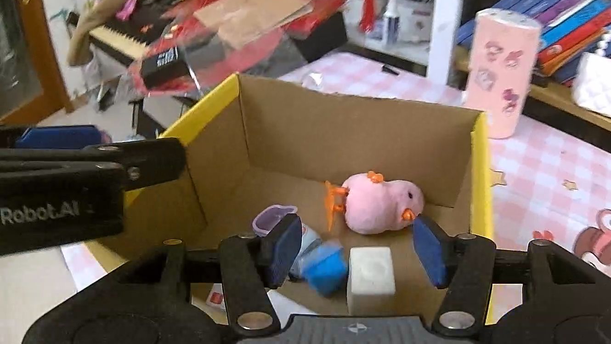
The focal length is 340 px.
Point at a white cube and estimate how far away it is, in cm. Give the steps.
Pixel: (371, 277)
Endpoints: (347, 281), (395, 281)
Size in pixels = 395 − 347 = 48 px
Physical size ≈ 3.2 cm
Depth = focal length × physical size ÷ size in pixels = 340 × 3.2 ÷ 48 = 22.7 cm
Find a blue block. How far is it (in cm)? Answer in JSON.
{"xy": [327, 266], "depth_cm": 24.2}
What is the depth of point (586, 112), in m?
0.45
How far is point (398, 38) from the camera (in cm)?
70.0
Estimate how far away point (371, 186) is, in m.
0.29
